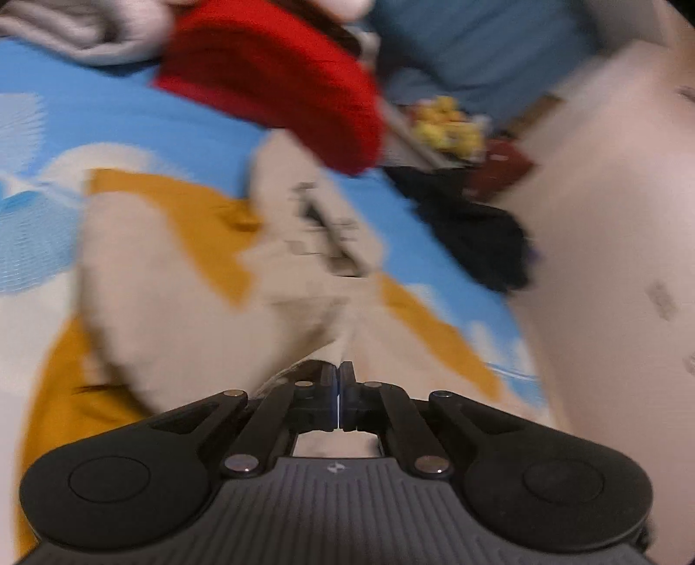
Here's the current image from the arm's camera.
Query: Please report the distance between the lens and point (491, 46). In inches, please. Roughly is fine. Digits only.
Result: 56
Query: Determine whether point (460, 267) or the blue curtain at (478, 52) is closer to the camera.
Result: point (460, 267)
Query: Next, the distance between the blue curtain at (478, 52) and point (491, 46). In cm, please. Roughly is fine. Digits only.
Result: 11
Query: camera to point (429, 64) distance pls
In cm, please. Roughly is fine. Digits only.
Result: 70
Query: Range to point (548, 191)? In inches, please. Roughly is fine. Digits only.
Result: 58
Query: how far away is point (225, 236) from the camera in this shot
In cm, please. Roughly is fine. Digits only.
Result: 37
